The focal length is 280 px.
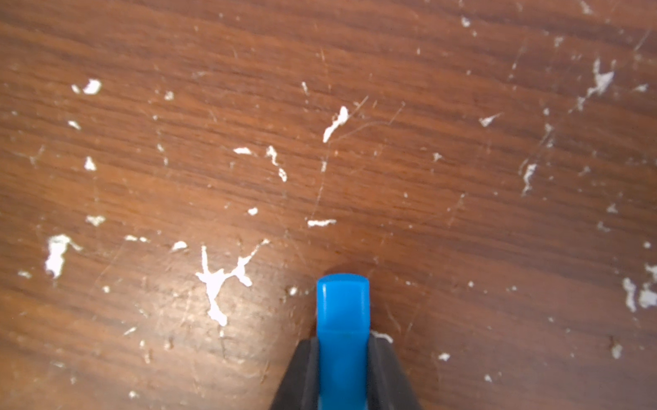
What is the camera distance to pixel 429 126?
0.10 meters

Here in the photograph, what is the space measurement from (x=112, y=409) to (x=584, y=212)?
0.18m

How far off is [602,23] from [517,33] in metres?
0.03

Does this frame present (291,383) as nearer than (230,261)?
Yes

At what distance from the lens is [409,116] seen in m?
0.10

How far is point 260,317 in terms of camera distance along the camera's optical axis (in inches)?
3.94

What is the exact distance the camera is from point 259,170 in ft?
0.32

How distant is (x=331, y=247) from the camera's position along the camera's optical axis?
9.9 centimetres

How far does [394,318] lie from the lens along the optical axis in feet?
0.33

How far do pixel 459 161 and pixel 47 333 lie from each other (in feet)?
0.52

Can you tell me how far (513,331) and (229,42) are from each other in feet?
0.45

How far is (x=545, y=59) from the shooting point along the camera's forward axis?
9.5 cm

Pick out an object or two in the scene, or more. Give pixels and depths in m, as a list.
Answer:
- blue flash drive (342, 313): 0.088 m

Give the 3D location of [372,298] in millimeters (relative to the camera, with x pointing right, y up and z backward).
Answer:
(16, -30, -99)

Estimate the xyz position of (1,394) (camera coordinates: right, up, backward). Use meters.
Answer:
(-0.119, -0.064, -0.105)

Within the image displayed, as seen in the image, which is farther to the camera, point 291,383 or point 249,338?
point 249,338

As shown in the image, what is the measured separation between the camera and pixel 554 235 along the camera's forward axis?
3.86 inches
